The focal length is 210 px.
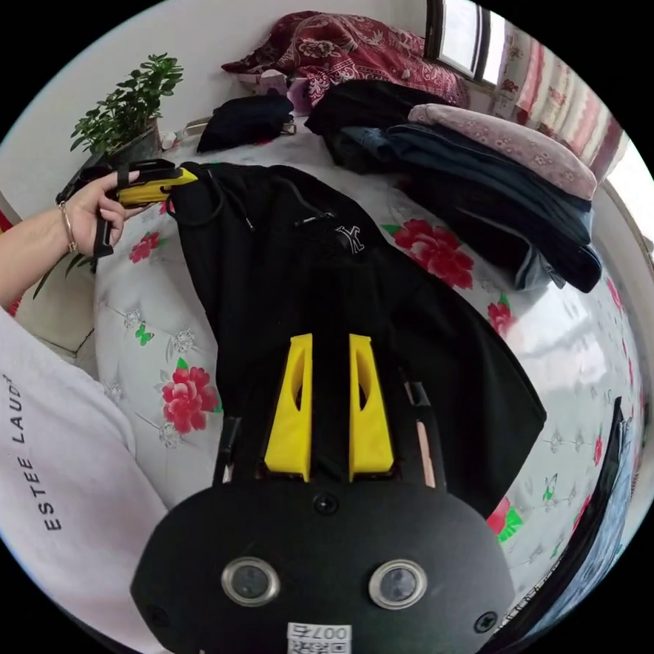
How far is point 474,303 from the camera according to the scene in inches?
10.14

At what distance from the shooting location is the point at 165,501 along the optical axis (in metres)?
0.151

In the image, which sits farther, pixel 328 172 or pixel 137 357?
pixel 328 172

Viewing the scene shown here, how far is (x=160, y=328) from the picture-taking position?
238 millimetres

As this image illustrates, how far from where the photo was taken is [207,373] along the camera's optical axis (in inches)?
8.63

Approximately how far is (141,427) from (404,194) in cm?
58.0

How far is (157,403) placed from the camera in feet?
0.661

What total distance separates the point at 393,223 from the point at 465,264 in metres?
0.134

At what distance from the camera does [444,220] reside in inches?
12.61

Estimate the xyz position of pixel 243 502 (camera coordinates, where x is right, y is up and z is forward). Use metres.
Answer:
(-0.022, -0.046, 0.040)

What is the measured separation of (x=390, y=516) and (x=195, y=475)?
0.806 feet

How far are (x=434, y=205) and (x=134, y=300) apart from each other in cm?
54.4

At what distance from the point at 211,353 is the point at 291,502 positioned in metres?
0.230

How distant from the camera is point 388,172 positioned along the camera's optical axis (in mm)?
360

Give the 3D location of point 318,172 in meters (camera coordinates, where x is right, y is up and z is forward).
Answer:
(-0.015, 0.330, 0.376)

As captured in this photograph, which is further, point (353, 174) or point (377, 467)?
point (353, 174)

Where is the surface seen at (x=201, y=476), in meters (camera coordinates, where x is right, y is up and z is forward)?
(-0.142, -0.167, 0.170)

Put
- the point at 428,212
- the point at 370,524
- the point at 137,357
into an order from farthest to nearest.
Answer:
the point at 428,212 → the point at 137,357 → the point at 370,524

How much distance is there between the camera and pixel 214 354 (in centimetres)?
22.8

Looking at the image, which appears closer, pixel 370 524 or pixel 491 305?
pixel 370 524

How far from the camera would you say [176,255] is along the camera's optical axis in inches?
11.20

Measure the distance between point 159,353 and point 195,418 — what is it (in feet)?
0.351

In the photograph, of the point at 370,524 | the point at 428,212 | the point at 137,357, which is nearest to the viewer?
the point at 370,524
